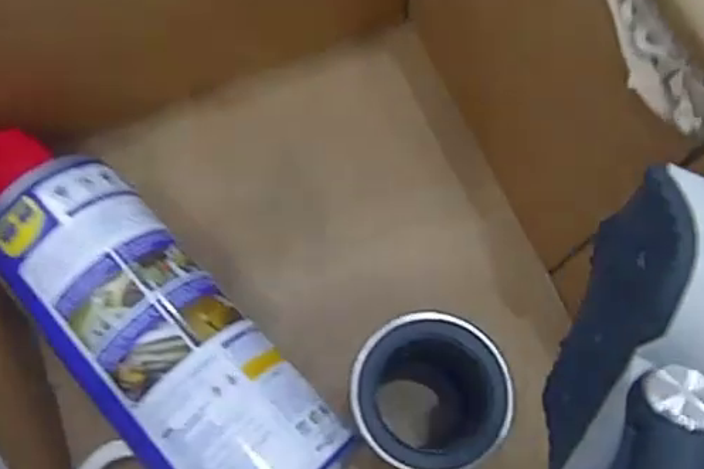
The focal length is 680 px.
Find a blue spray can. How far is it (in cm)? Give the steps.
Position in the image: (156, 349)
Edge pixels: (77, 380), (207, 272)
Size in pixels = sqrt((207 - 77)^2 + (380 - 272)^2) = 169 px
Physical size ≈ 5.8 cm
Depth = focal length * physical size / size in pixels = 680 * 5.8 / 169 = 23.3 cm
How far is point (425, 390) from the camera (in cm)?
27.6
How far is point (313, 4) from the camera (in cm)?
29.8
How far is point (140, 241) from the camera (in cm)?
25.1
